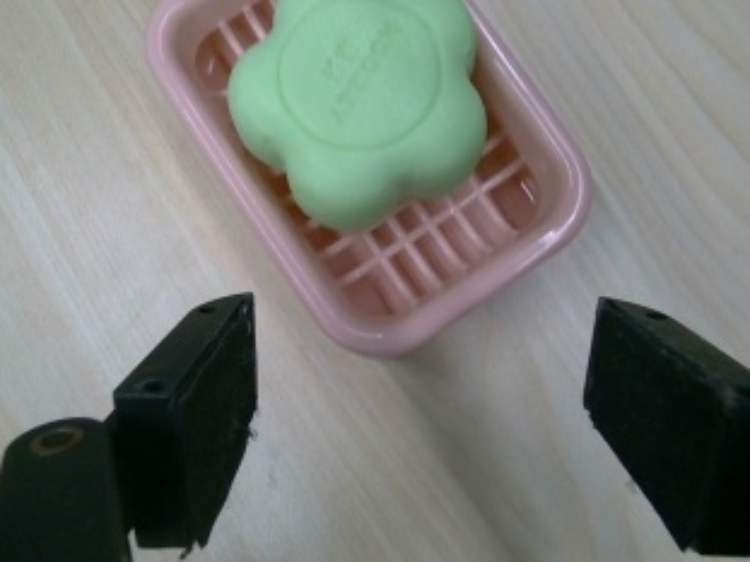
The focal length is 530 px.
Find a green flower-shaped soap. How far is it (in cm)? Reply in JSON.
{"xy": [358, 112], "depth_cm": 12.3}
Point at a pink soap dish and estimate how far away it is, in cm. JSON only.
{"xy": [391, 281], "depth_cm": 15.7}
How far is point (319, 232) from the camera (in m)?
0.16
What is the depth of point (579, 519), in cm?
16.7
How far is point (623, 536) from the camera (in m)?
0.17
